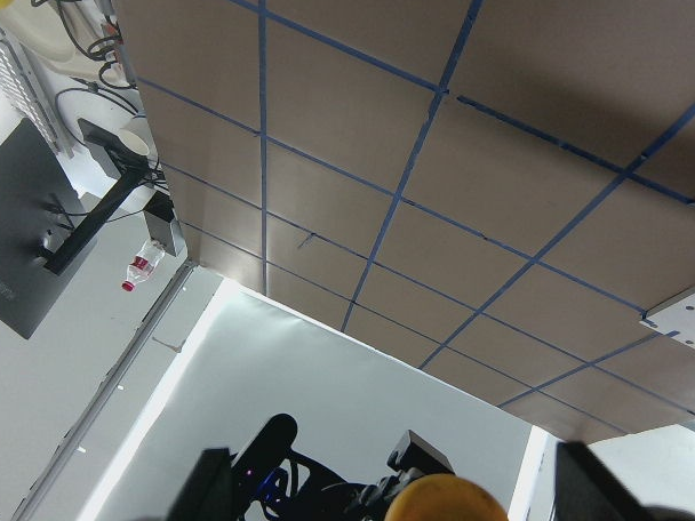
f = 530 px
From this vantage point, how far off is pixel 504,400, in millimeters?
1403 millimeters
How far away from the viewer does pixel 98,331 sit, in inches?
93.7 inches
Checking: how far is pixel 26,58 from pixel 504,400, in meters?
1.379 meters
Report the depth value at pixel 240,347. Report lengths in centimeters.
240.8 centimeters
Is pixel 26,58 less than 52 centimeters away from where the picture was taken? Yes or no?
no
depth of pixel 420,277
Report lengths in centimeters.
104.8 centimeters
